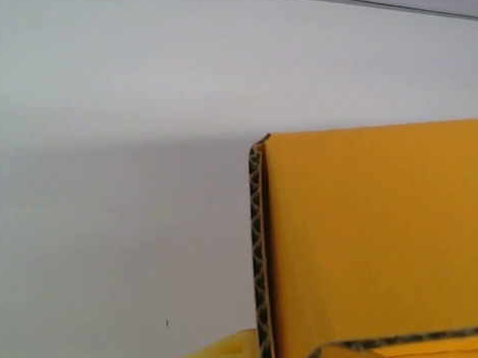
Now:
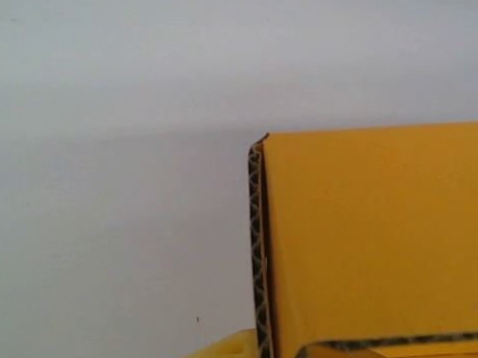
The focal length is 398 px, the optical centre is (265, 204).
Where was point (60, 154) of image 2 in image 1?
[19, 160]
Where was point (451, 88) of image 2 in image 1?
[395, 103]
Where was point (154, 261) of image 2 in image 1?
[121, 266]
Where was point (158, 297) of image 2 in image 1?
[126, 302]
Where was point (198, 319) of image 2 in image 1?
[168, 321]
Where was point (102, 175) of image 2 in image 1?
[65, 181]
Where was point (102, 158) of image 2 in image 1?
[64, 164]
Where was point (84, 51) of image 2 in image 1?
[42, 58]
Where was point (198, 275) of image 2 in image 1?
[166, 279]
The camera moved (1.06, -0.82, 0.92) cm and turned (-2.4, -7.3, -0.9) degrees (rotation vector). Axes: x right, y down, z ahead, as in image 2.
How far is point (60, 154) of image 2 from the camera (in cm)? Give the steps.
Same point in image 1: (19, 160)
Lens distortion: small
Without the rotation = (19, 160) rotated by (2.4, 7.3, 0.9) degrees = (84, 143)
Disparity in x = 84 − 60 = 24 px
Pixels from centre = 84 − 265 = -181 px
Depth = (focal length × move right − pixels from centre × move ahead) / disparity = (398 × 1.06 − (-181) × 0.92) / 24 = (421.88 − (-166.52)) / 24 = 588.4 / 24 = 24.5 cm
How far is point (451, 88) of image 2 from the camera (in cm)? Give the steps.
Same point in image 1: (395, 103)
Lens distortion: small
Without the rotation = (395, 103) rotated by (2.4, 7.3, 0.9) degrees = (458, 82)
Disparity in x = 458 − 451 = 7 px, too small to triangulate
Estimated depth ≈ 38.8 cm
